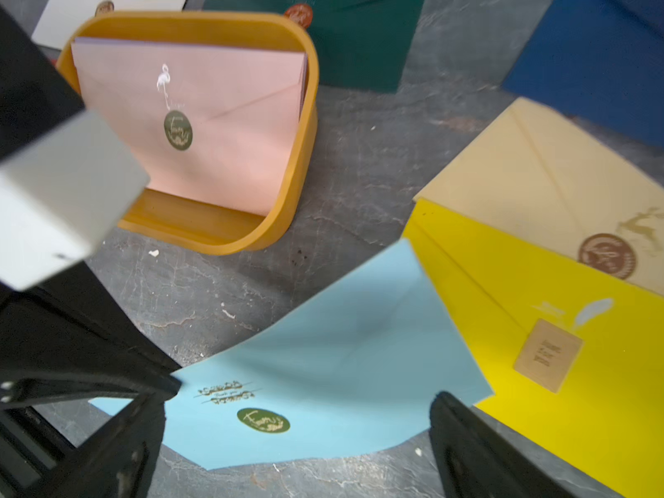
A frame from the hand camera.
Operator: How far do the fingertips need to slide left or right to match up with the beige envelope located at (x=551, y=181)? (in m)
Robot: Right 0.178 m
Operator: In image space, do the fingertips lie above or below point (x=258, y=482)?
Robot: Above
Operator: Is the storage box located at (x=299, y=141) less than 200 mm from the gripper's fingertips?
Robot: Yes
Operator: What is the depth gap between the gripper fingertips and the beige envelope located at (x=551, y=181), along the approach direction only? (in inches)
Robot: ~5.3 in
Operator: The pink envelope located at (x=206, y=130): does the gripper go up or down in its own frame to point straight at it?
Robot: Up
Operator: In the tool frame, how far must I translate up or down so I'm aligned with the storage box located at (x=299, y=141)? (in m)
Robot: Up 0.065 m
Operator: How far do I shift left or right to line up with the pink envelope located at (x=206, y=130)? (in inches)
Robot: Left 3.0 in
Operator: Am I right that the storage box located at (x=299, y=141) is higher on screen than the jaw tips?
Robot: Yes
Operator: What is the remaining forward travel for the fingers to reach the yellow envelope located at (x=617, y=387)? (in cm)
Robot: ~5.7 cm
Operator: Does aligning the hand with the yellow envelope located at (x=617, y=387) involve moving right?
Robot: Yes
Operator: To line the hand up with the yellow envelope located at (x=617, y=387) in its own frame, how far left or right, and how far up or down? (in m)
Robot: Right 0.198 m, down 0.061 m
